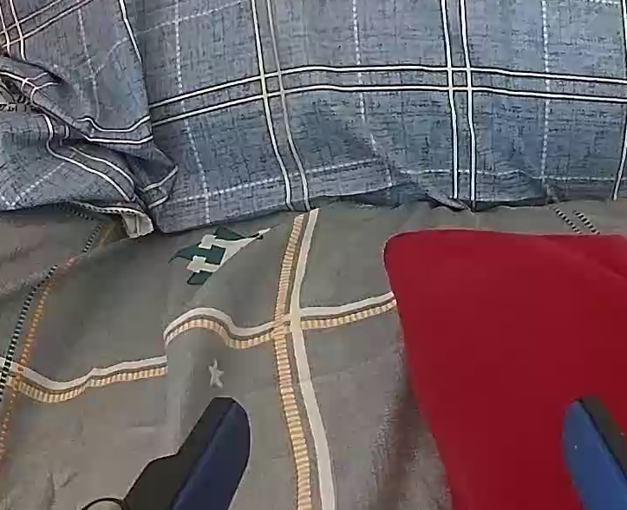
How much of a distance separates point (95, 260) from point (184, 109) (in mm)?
143

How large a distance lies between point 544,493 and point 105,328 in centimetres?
30.4

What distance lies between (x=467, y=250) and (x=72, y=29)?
0.402 meters

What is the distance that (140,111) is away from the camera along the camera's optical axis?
0.406 meters

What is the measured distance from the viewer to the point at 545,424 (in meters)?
0.167

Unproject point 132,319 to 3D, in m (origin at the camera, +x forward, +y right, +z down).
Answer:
(0.359, -0.128, 0.044)

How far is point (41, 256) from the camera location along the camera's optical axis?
13.69 inches

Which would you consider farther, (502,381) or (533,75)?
(533,75)

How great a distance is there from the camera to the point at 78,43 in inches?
16.86

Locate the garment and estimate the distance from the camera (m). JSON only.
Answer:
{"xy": [570, 356], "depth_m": 0.187}

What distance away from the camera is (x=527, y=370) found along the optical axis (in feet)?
0.620

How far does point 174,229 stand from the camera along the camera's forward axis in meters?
0.455

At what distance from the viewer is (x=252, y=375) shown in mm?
290

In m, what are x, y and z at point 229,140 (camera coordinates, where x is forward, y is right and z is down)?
(0.433, -0.071, -0.094)

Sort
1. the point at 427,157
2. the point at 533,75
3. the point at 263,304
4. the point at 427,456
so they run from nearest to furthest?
the point at 427,456
the point at 263,304
the point at 533,75
the point at 427,157

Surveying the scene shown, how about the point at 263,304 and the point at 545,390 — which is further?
the point at 263,304

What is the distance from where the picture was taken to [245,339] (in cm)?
31.3

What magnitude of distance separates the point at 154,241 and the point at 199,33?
0.581 ft
